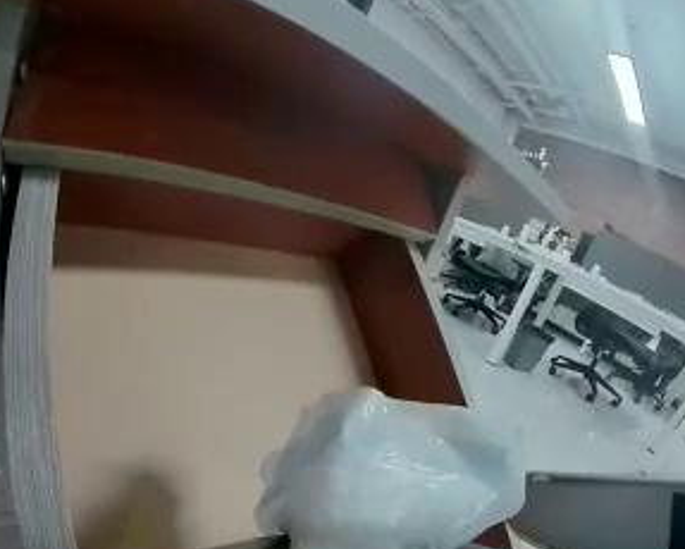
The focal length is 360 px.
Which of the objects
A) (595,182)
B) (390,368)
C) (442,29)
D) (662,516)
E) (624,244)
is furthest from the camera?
(595,182)

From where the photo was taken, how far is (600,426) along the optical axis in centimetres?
195.7

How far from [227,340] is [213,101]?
0.345 ft

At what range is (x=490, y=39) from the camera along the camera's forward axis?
360.7 centimetres

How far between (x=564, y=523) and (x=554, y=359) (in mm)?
3170

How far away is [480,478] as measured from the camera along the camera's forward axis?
0.081m

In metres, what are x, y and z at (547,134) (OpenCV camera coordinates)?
(2.794, -2.044, 4.651)

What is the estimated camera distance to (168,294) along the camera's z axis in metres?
0.163

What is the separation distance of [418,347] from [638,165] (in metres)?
5.328

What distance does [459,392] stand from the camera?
0.179 meters

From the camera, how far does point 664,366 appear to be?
2.737 m

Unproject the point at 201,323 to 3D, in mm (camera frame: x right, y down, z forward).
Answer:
(-68, 22, 166)

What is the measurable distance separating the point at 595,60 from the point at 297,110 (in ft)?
14.144

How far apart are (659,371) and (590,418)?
1627 millimetres

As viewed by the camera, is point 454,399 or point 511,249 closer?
point 454,399

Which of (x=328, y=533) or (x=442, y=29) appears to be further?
(x=442, y=29)

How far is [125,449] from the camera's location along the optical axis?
4.45 inches

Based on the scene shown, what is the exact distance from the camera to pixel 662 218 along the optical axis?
3596 mm

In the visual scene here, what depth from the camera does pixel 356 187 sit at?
7.00 inches

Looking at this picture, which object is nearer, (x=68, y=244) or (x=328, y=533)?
(x=328, y=533)

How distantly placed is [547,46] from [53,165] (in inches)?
173.10

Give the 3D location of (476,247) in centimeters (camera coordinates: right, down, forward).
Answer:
(120.9, -27.7, 322.0)

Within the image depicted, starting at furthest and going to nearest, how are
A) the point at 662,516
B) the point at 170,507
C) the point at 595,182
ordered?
the point at 595,182 > the point at 170,507 > the point at 662,516
